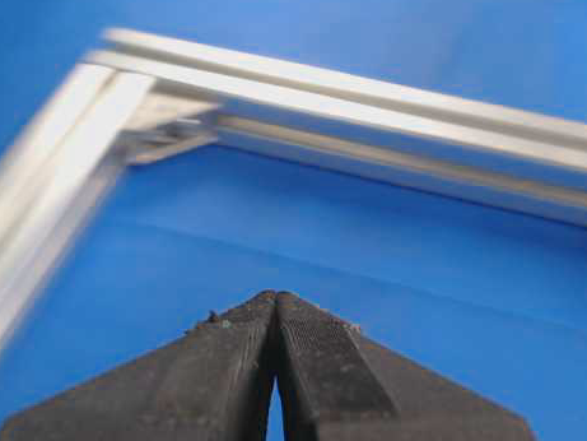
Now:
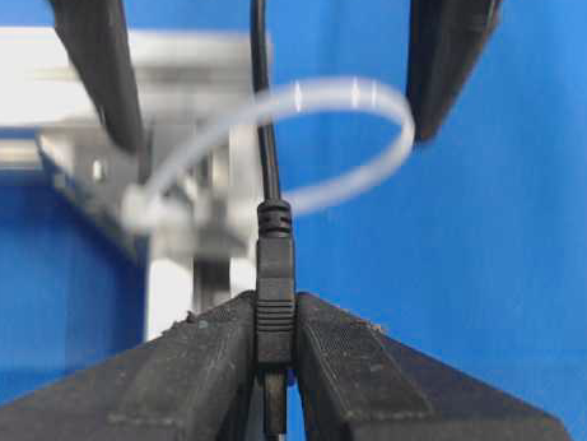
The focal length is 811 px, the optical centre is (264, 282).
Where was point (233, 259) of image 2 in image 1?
out of view
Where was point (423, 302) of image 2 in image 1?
out of view
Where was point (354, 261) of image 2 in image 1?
out of view
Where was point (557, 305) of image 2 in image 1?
out of view
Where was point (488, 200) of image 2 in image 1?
out of view
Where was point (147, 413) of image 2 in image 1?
on the gripper
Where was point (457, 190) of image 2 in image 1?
out of view
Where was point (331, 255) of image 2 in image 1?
out of view
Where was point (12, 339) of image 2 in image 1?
out of view
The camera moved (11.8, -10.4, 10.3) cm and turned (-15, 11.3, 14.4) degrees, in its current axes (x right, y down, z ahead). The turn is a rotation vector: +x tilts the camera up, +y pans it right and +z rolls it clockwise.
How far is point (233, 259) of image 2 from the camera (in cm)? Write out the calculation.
Match in image 1: out of view, so can't triangulate
Depth by eye ≈ 18.4 cm
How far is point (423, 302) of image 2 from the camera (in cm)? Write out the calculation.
Match in image 1: out of view, so can't triangulate
Depth by eye ≈ 21.4 cm
